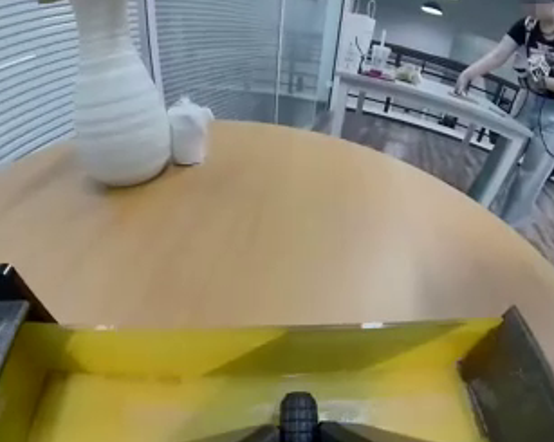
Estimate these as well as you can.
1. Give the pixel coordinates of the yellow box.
x=233, y=363
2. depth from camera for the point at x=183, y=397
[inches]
4.3
